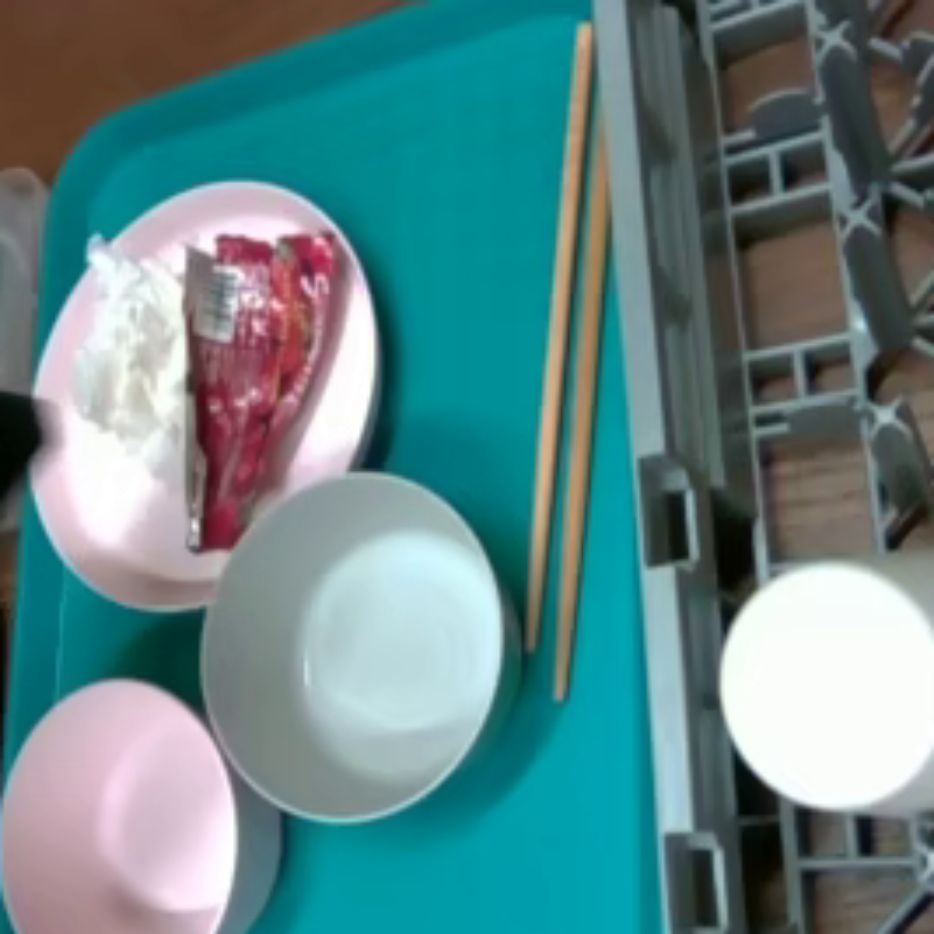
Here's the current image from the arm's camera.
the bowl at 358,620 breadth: 12 centimetres
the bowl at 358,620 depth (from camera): 44 centimetres
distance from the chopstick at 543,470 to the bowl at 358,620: 9 centimetres
